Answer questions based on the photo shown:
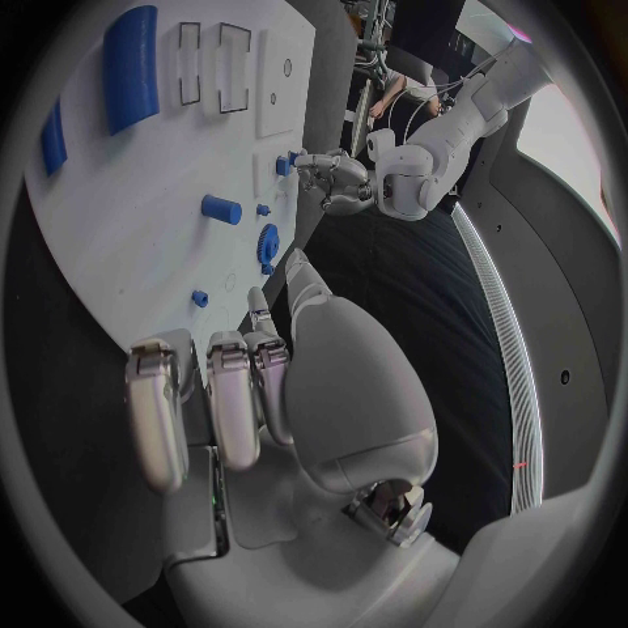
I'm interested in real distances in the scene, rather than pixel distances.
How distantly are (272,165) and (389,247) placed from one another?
4.153ft

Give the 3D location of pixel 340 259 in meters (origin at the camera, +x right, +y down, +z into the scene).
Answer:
(0.195, -0.270, 1.065)

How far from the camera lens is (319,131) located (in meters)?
0.36

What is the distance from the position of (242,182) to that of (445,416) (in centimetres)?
103.5

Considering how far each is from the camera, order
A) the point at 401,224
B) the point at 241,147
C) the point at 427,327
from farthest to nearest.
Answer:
the point at 401,224 → the point at 427,327 → the point at 241,147

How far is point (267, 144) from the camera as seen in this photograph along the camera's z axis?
0.639 feet

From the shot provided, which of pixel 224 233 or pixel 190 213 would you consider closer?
pixel 190 213

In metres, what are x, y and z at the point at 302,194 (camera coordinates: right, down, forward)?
(-0.017, -0.252, 0.422)

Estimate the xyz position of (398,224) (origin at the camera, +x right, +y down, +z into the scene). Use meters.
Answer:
(0.884, -0.714, 1.535)

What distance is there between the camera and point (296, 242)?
51.2 cm

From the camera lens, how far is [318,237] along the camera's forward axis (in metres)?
1.15

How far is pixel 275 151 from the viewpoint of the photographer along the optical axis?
0.22 m

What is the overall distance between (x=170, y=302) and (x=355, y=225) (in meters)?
1.42

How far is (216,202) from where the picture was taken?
128 millimetres

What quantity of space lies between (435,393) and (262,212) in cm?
95.0

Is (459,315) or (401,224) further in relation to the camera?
(401,224)

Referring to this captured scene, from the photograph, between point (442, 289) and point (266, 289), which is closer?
point (266, 289)

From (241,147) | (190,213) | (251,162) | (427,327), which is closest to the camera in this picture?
(190,213)

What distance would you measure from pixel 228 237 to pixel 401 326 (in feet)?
3.04

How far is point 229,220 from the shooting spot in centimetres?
12.8

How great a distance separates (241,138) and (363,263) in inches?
40.76

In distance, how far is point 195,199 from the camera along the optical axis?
0.12 meters

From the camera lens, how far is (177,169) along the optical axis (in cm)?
9.9
